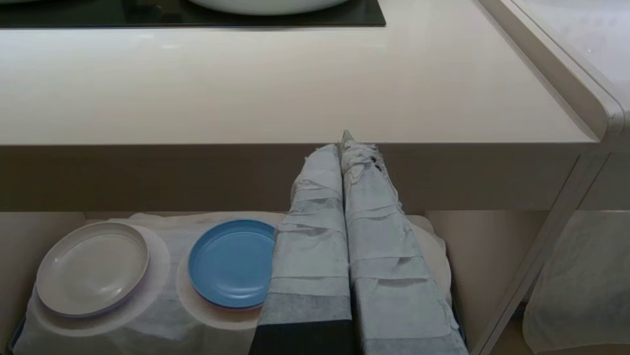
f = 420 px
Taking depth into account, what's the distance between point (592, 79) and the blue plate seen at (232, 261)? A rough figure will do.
61 cm

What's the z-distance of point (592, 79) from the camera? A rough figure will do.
It's 43 cm away.

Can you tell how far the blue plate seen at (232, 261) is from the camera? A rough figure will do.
I'd estimate 78 cm.

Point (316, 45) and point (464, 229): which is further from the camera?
Point (464, 229), it's more distant.

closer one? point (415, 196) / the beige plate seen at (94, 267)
Point (415, 196) is closer to the camera.

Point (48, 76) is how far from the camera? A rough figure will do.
Roughly 48 cm.

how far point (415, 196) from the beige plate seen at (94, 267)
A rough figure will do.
About 62 cm, straight-line.

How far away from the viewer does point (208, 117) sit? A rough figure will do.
Roughly 42 cm from the viewpoint.

